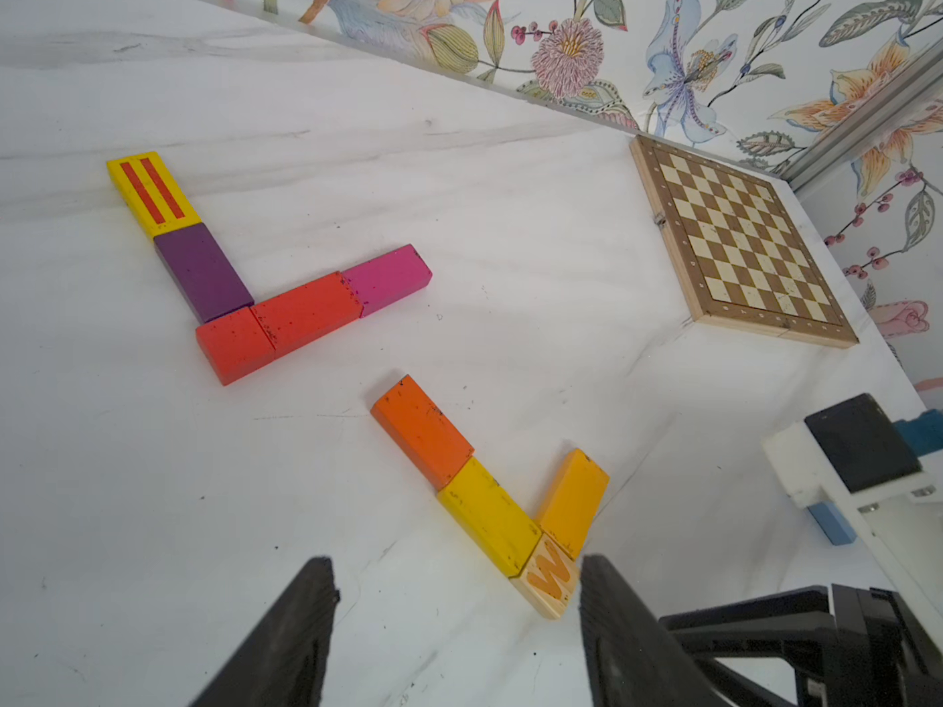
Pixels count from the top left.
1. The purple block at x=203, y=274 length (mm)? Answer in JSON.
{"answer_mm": 58}
